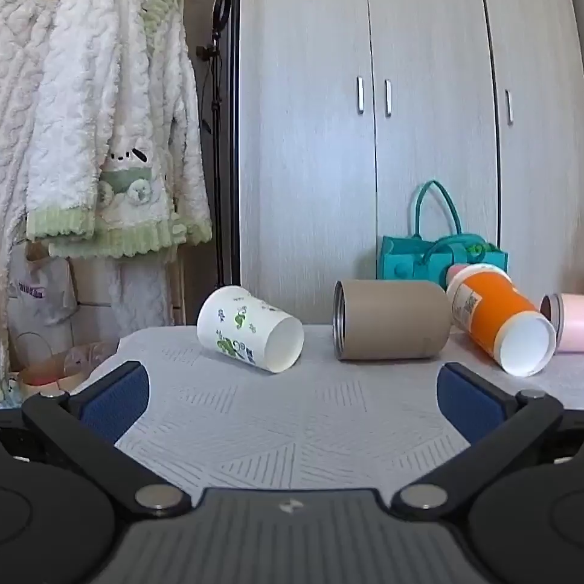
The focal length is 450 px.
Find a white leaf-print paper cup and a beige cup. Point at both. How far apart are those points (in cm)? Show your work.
White leaf-print paper cup: at (237, 325), depth: about 39.0 cm
Beige cup: at (381, 319), depth: about 39.1 cm
Gap across the image: about 12.6 cm
Depth gap = 39.1 - 39.0 = 0.1 cm
Straight-line distance = sqrt(gap across the image^2 + depth gap^2) = sqrt(12.6^2 + 0.1^2) = 12.6 cm
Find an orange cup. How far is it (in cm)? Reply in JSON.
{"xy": [488, 308], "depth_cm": 39.6}
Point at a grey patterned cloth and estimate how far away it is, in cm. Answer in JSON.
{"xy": [328, 423], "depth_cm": 29.6}
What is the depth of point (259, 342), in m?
0.375
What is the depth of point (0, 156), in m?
0.773
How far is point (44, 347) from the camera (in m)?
1.269
